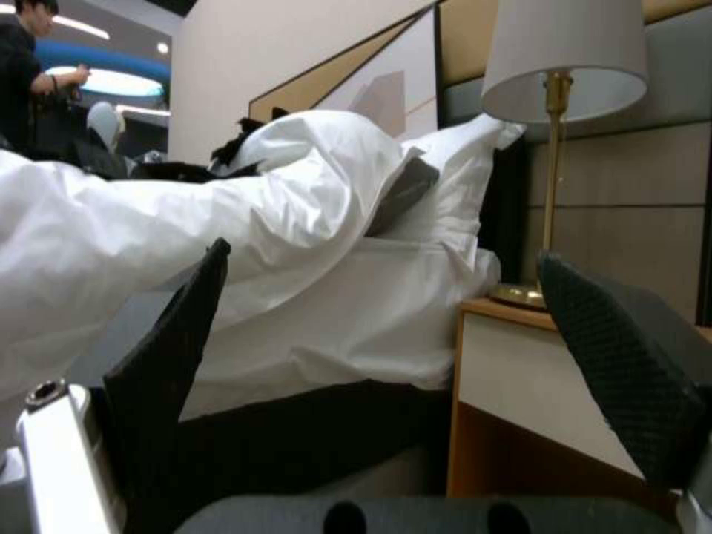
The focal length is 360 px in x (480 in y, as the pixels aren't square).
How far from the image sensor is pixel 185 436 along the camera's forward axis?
0.427 meters

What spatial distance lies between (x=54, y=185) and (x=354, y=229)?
340mm

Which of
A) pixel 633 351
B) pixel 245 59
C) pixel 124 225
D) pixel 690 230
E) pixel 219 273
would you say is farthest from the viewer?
pixel 245 59

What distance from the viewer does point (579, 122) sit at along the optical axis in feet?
2.569

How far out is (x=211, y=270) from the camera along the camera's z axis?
0.110 metres

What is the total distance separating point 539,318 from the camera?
564mm

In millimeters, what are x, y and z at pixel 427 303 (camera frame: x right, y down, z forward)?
(126, 49, 656)

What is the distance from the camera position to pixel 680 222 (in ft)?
2.161

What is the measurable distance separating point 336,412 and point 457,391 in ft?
0.823

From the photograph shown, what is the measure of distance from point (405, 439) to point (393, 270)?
9.80 inches

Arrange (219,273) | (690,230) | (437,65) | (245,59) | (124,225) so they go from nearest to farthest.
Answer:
(219,273), (124,225), (690,230), (437,65), (245,59)

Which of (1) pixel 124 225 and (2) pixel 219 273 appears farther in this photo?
(1) pixel 124 225

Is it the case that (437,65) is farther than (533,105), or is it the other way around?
(437,65)

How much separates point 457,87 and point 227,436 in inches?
34.45

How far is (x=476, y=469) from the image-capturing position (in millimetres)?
741

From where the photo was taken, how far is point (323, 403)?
1.812 ft

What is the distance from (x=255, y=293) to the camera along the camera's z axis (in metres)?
0.425

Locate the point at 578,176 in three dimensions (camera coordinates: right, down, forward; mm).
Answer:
(481, -149, 786)

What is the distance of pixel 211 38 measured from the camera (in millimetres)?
2371

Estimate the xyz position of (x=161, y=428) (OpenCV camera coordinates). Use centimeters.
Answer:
(-4.8, 2.9, 8.8)

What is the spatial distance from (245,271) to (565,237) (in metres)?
0.712

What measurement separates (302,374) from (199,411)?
0.429ft
